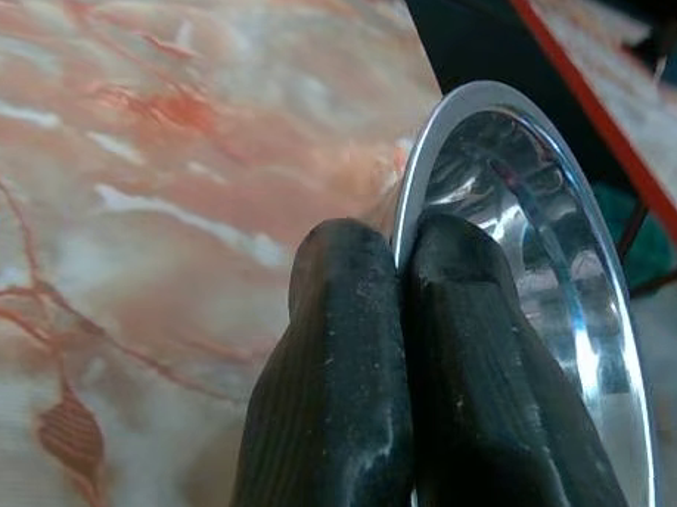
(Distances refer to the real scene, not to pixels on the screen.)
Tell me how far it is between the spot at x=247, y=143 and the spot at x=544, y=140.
145 mm
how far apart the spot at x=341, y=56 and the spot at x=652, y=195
280 mm
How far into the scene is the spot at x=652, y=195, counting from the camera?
472 mm
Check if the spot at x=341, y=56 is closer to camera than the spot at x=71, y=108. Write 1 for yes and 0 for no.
0
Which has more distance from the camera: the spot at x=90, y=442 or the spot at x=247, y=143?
the spot at x=247, y=143
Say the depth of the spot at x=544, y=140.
169 mm
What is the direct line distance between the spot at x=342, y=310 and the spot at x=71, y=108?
211 mm
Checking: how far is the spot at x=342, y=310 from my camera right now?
68 mm
